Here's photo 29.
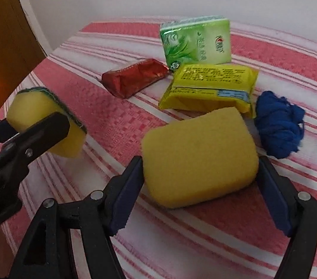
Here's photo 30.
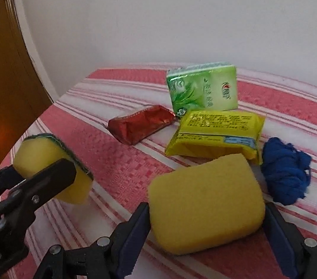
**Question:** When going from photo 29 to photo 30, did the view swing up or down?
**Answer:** Up

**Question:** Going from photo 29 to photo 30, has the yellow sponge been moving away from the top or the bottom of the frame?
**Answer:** The top

